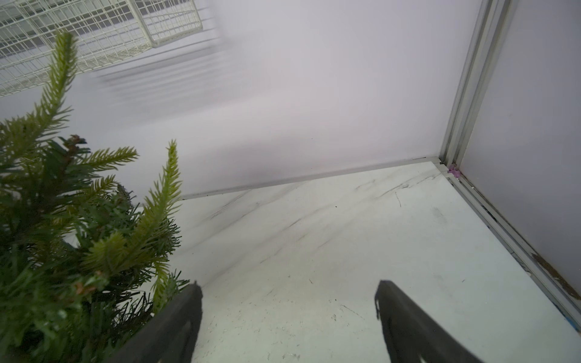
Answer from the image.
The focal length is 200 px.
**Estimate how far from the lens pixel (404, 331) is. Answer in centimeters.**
about 7.5 centimeters

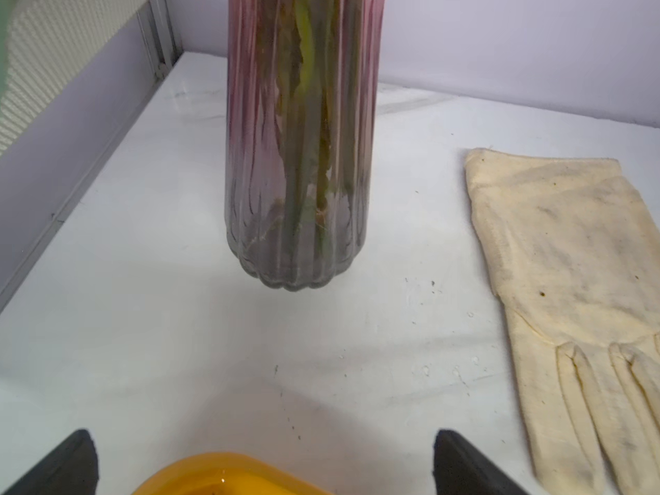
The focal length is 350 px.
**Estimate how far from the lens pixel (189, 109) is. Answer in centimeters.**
about 34.7 centimeters

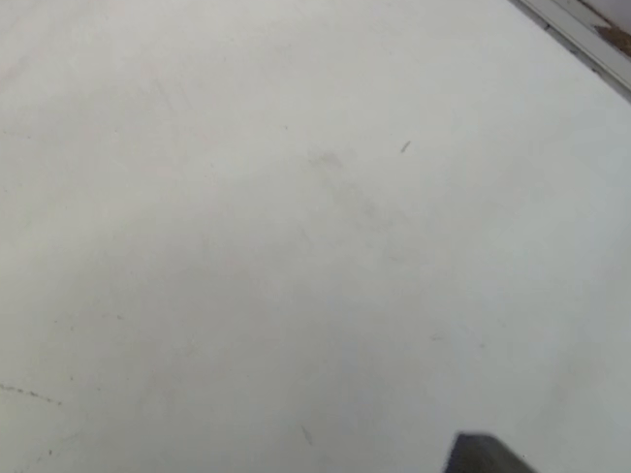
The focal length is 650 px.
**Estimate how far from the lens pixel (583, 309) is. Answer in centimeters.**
about 22.7 centimeters

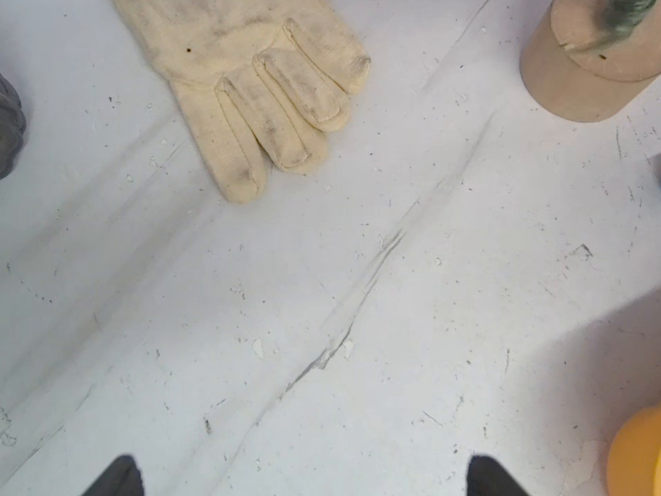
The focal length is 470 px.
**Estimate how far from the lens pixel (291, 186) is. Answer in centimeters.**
about 31.6 centimeters

